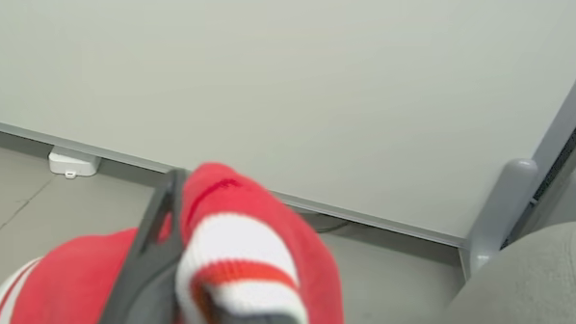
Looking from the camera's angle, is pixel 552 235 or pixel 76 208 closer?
pixel 552 235

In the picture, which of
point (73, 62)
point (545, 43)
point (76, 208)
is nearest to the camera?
point (545, 43)

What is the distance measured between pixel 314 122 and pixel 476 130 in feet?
0.69

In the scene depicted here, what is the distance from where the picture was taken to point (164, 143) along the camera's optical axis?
767 millimetres

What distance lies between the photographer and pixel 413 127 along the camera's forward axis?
0.68m

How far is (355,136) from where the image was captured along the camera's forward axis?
0.70 metres

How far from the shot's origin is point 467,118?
25.91 inches

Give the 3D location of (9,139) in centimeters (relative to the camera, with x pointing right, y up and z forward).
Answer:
(-57.6, 4.7, 88.8)

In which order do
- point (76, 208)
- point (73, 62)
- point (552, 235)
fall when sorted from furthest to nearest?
point (76, 208) > point (73, 62) > point (552, 235)

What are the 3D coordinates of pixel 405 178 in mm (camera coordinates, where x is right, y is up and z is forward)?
(167, -25, 729)

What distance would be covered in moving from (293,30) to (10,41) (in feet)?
1.53

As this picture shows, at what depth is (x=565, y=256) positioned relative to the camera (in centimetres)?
40.3

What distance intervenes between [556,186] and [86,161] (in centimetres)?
74.8

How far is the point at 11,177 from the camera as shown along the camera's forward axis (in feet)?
2.63

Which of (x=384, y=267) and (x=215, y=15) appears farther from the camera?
(x=384, y=267)

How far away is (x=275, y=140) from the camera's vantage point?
72.6 centimetres

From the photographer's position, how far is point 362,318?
28.01 inches

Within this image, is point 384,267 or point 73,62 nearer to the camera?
point 73,62

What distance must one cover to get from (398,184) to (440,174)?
0.195 ft

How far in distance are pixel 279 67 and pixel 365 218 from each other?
28.7 centimetres

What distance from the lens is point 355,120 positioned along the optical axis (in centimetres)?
68.5

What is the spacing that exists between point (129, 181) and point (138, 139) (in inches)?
4.70

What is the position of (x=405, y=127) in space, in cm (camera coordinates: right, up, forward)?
(15.7, 4.7, 68.0)
